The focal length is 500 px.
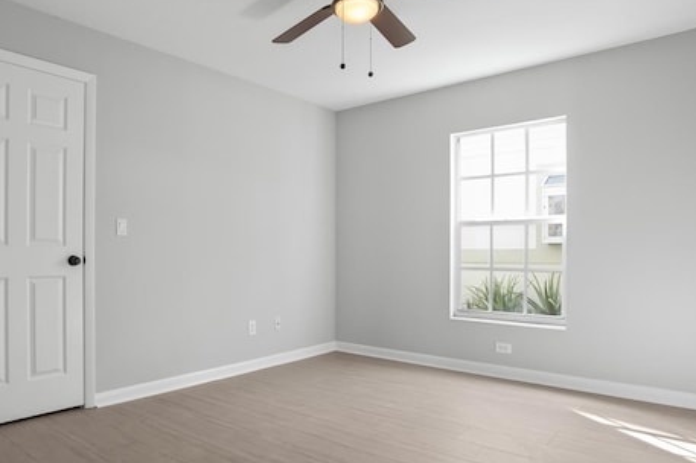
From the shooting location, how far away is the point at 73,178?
325 cm

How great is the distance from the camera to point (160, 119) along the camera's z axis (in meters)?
3.81

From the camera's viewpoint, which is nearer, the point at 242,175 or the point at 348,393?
the point at 348,393

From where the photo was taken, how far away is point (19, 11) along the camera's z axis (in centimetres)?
303

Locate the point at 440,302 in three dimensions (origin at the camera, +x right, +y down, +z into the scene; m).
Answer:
(0.87, 0.68, 4.80)

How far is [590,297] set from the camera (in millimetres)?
4049

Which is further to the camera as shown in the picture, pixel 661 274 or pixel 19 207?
pixel 661 274

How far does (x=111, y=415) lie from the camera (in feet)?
10.2

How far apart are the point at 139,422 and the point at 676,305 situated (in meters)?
3.77

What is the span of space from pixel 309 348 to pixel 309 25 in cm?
332

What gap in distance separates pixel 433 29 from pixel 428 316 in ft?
8.43

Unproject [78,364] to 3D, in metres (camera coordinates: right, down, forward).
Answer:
(-1.85, 0.92, 3.23)

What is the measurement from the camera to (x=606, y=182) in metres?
4.02

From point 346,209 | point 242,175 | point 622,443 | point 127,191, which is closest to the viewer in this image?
point 622,443

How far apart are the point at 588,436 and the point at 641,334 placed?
1191 millimetres

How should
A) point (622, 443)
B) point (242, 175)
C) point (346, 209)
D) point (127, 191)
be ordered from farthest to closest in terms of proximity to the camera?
point (346, 209) → point (242, 175) → point (127, 191) → point (622, 443)

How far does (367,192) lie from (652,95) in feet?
8.35

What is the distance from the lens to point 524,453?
2716mm

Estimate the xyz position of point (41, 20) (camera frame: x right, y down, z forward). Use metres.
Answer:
(-2.00, -1.38, 3.14)

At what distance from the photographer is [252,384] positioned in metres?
3.98

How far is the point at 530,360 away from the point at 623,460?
1.63m

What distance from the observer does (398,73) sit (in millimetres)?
4413

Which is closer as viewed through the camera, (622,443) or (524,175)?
(622,443)
